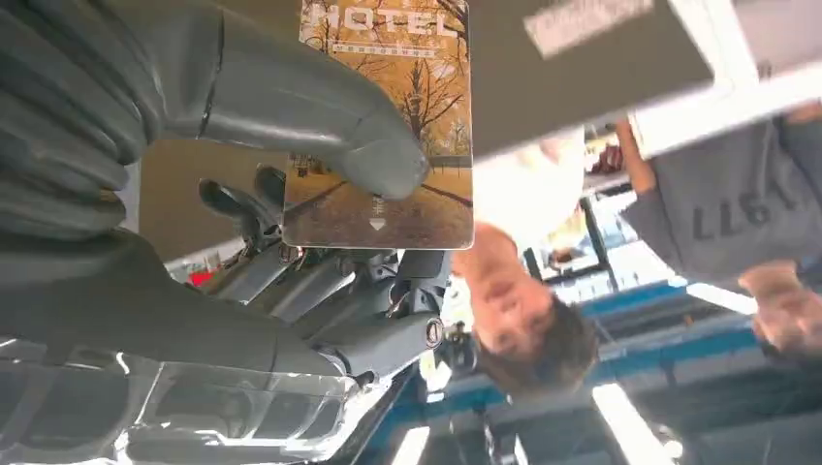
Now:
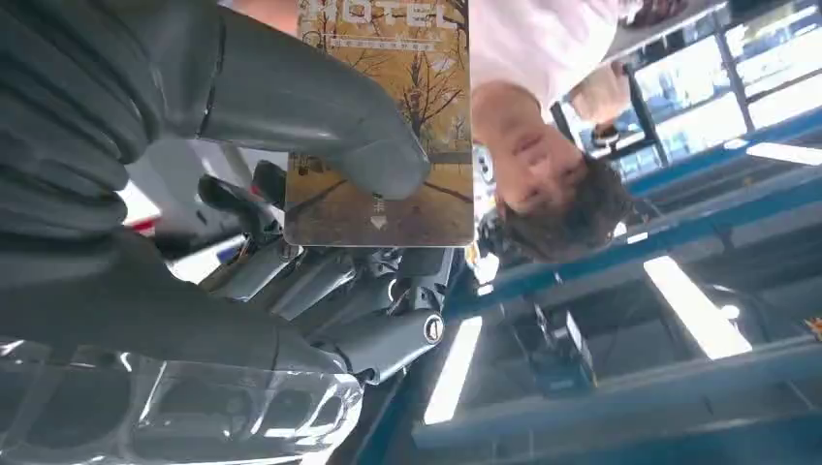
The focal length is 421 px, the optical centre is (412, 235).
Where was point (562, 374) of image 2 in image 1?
out of view
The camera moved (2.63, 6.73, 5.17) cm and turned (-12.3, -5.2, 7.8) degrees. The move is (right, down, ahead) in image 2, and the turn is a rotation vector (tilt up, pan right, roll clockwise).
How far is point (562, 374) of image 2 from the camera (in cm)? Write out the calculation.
In image 1: out of view, so can't triangulate
Depth ≈ 199.0 cm
